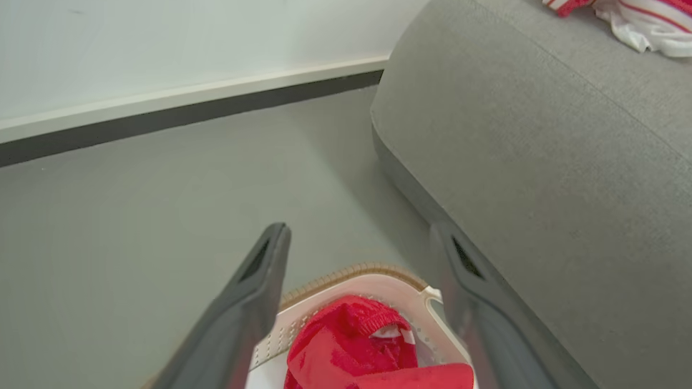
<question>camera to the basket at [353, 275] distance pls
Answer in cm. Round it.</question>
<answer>around 34cm</answer>
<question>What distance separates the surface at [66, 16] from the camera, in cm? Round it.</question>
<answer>around 39cm</answer>
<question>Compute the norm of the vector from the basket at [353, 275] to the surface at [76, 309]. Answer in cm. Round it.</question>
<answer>around 32cm</answer>
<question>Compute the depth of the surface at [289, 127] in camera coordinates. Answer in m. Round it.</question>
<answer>around 0.66m</answer>
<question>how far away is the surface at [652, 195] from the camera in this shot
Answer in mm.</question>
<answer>around 290mm</answer>
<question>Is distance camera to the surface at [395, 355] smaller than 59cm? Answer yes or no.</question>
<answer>yes</answer>
